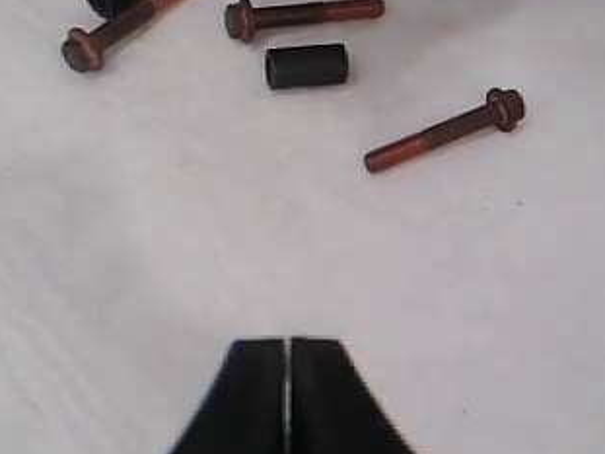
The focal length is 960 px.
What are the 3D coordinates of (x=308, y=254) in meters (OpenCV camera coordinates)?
(0.002, 0.011, 0.382)

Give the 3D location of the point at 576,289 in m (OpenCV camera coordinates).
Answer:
(0.109, 0.024, 0.389)

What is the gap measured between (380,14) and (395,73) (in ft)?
0.10

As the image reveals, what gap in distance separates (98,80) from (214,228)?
0.277 ft

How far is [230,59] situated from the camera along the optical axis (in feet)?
1.36

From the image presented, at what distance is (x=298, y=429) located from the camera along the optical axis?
3.88 inches

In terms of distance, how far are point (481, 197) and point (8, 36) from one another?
0.21 metres

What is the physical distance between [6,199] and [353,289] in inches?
5.53

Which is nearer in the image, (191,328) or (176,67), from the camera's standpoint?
(191,328)

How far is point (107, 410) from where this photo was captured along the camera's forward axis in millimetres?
348

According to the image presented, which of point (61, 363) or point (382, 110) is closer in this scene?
point (61, 363)

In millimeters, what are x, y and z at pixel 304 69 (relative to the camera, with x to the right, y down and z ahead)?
(1, -67, 403)

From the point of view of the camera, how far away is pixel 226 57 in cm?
41.6

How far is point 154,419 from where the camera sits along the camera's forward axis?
34.9cm

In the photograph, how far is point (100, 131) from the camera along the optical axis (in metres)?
0.39

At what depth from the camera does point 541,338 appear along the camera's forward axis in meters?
0.38

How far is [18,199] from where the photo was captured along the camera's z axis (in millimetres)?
377

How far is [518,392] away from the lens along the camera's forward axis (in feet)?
1.21

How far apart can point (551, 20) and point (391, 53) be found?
79 mm

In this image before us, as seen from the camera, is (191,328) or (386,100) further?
(386,100)

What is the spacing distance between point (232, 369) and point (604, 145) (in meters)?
0.35
